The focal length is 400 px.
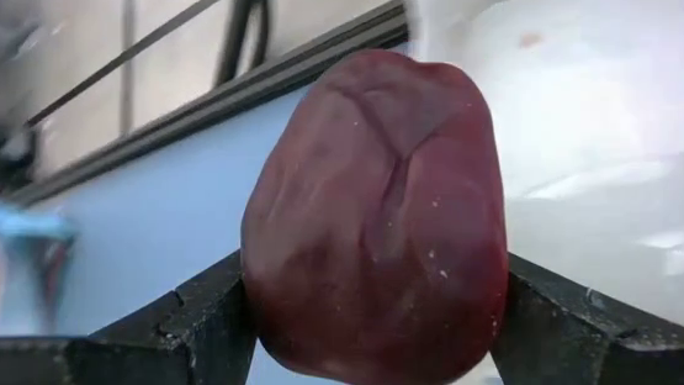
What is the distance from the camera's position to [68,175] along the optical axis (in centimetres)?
43.4

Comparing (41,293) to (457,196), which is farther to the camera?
(41,293)

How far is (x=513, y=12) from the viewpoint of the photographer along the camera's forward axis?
0.691 ft

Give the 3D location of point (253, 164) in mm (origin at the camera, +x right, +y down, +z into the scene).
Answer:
(-69, -22, 306)

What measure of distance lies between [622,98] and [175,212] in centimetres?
32.8

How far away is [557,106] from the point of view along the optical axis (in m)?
0.196

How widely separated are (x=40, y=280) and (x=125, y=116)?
1846 mm

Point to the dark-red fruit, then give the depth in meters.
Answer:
(380, 221), 0.073 meters

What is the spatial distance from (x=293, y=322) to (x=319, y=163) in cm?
3.2

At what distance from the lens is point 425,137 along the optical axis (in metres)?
0.077

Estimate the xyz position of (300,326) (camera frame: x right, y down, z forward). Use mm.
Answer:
(-8, 26, 78)

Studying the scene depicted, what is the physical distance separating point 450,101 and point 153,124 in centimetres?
34.7

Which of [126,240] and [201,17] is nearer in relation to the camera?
[126,240]

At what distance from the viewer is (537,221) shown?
0.641 feet

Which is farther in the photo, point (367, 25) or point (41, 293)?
point (41, 293)

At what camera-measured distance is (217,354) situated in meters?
0.070

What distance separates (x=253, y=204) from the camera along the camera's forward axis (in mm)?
86

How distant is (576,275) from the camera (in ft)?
0.606
